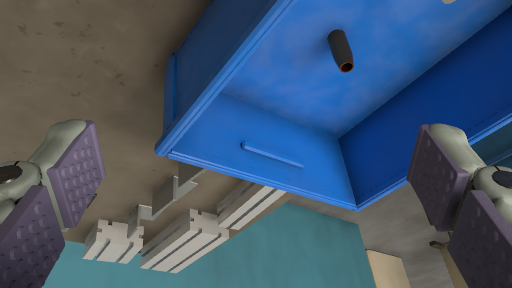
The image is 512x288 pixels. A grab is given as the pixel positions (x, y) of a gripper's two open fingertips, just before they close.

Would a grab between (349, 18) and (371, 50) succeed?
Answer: No

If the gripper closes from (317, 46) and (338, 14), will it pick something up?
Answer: No

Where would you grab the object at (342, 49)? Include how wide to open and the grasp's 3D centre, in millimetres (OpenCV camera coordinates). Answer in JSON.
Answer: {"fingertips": [[322, 54], [359, 40]], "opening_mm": 43, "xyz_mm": [96, -110, 464]}

